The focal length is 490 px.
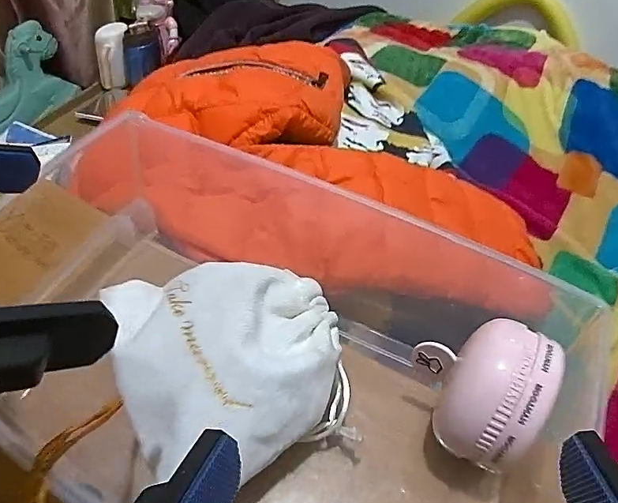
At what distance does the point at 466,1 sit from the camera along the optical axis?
138.9 cm

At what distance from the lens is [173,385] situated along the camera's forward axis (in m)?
0.163

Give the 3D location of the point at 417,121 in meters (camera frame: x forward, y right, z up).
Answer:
(0.528, 0.118, 0.148)

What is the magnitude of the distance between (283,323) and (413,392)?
3.04 inches

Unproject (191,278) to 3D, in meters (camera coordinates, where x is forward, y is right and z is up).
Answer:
(0.196, -0.048, -0.010)

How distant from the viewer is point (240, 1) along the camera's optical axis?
0.909m

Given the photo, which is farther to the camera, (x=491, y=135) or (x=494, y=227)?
(x=491, y=135)

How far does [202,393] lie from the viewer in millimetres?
160

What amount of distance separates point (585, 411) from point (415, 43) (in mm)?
724

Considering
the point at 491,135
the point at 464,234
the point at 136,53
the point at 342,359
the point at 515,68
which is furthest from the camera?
the point at 136,53

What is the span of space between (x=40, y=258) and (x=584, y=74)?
0.734 metres

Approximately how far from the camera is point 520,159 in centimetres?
59.1

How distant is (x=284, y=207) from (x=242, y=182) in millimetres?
24

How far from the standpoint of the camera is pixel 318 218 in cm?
21.9

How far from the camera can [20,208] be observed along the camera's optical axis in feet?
0.996

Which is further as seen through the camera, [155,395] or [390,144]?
[390,144]

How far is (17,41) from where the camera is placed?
1.390 meters

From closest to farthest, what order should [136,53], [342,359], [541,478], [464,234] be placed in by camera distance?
[541,478] → [342,359] → [464,234] → [136,53]

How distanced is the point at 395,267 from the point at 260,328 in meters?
0.068

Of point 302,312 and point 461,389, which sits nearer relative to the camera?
point 461,389

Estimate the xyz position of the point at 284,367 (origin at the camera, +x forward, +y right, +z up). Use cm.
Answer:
(17.4, -0.9, -4.2)

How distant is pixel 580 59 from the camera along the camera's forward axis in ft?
2.184

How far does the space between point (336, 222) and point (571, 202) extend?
457 millimetres
